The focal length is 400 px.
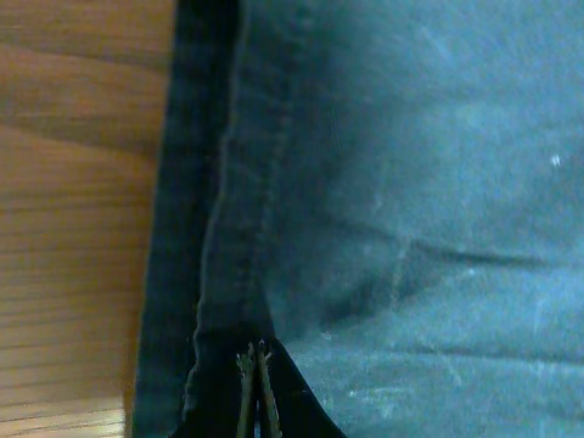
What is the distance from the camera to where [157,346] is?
0.089m

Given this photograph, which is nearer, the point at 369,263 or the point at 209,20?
the point at 209,20

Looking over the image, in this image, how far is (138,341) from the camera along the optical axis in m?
0.087

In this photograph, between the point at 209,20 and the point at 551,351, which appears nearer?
the point at 209,20

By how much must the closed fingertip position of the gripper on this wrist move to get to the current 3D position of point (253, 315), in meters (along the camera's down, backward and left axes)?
(-0.010, -0.001, 0.000)

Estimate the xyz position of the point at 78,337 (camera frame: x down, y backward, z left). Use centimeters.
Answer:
(2.7, -8.4, 4.8)

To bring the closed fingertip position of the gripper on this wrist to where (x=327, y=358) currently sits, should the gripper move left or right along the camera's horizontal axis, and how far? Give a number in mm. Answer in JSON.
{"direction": "right", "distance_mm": 19}

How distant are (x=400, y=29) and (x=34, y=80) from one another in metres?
0.079

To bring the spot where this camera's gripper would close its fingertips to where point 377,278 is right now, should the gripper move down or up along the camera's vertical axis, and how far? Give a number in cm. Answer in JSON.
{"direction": "up", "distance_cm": 1.9}

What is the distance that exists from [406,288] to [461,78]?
2.15 inches

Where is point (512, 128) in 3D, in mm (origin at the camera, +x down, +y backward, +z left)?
(-24, -108, -57)

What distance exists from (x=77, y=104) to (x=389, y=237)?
79 mm

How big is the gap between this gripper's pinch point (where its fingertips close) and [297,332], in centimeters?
1.3

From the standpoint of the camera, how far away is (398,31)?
0.298 ft

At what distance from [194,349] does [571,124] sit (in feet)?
0.379

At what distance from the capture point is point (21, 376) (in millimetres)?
82

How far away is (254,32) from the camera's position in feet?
0.269

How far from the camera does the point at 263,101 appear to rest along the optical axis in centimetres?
8.6

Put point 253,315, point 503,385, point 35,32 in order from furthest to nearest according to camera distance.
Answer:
point 503,385 → point 253,315 → point 35,32

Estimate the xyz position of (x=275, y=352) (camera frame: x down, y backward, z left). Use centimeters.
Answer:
(2.8, -8.3, 0.4)

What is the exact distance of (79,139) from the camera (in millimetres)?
79

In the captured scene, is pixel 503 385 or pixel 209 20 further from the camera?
pixel 503 385

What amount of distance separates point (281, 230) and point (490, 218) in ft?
0.198

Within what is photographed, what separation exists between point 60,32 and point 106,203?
35 millimetres

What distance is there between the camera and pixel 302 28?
0.085 metres

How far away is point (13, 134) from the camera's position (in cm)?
7.4

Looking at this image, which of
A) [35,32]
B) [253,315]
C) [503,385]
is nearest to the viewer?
[35,32]
